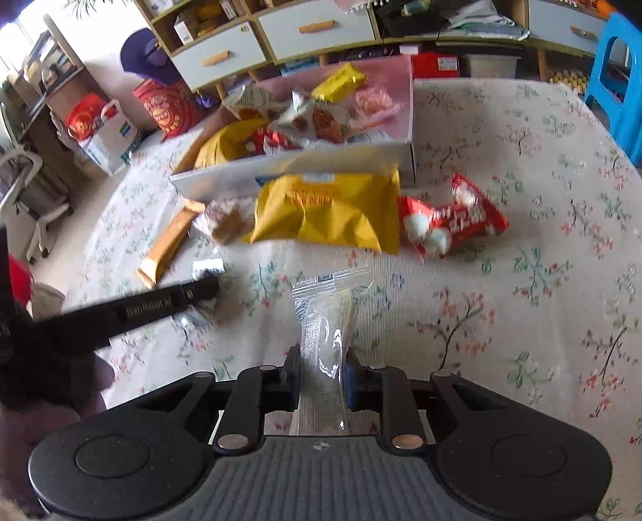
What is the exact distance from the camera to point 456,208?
0.558 feet

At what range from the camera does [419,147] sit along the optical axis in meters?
0.242

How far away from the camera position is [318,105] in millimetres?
229

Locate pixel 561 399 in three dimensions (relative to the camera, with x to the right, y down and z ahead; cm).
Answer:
(13.6, 6.6, 11.9)

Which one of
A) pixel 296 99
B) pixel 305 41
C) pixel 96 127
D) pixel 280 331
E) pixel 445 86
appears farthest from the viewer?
pixel 96 127

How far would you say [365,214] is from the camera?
0.607 ft

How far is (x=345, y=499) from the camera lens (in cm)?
4.0

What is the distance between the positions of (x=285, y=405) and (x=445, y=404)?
50mm

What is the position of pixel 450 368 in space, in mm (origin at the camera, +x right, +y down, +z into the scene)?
(71, 48, 151)

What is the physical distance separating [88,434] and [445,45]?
1.139 meters

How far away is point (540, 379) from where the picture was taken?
13.0cm

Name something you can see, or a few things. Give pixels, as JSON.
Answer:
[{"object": "clear wrapped snack", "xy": [323, 345]}]

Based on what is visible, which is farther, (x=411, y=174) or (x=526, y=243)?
(x=411, y=174)

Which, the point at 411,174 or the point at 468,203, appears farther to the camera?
the point at 411,174

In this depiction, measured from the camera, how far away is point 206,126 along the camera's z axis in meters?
0.306

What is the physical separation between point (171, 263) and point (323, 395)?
224mm

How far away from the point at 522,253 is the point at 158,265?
0.312 meters

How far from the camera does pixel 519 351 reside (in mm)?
142
